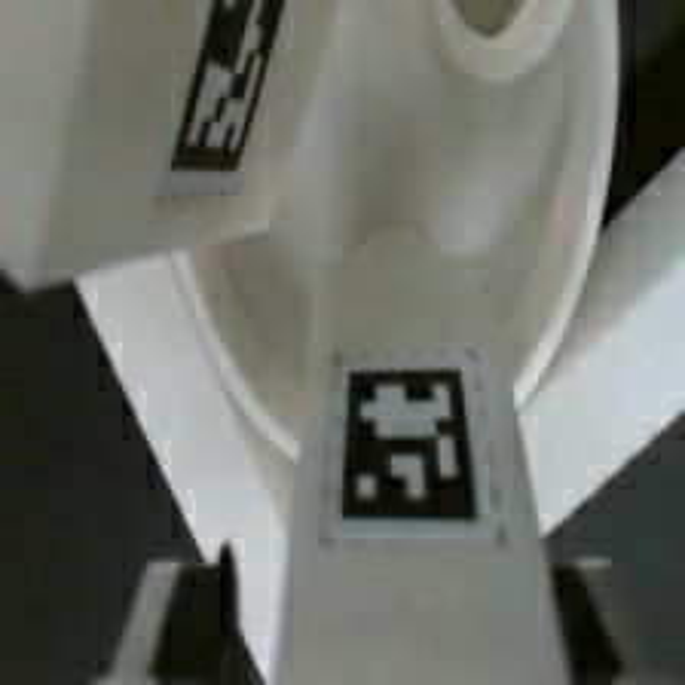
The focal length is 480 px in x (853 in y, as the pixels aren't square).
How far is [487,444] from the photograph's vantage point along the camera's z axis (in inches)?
3.08

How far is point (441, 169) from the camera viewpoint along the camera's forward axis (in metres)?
0.13

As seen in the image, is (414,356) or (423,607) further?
(414,356)

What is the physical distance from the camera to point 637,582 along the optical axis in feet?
0.52

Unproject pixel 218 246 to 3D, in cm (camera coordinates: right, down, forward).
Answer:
(-3.5, -1.4, 13.3)

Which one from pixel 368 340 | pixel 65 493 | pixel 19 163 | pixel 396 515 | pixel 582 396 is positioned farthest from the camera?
pixel 65 493

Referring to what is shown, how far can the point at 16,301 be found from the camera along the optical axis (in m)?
0.15

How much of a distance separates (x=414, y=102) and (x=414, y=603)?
0.275 feet

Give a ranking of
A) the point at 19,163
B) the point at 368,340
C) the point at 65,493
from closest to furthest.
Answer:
the point at 19,163
the point at 368,340
the point at 65,493

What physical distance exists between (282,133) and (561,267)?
2.66 inches

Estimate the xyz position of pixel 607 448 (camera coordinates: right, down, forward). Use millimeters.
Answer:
(64, 15, 120)

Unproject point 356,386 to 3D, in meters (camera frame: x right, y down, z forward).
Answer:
(0.002, 0.005, 0.089)

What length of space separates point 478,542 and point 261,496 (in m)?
0.07

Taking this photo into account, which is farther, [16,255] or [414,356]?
[414,356]

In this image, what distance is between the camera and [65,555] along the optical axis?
6.47 inches

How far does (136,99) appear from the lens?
6.1cm

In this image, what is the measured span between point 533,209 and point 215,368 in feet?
0.28

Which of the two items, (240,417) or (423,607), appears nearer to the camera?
(423,607)

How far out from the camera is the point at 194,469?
0.13 metres

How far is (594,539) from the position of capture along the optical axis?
0.513ft

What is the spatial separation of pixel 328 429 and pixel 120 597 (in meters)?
0.12

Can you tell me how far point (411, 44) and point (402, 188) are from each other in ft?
0.07

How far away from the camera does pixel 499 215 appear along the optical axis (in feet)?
0.43
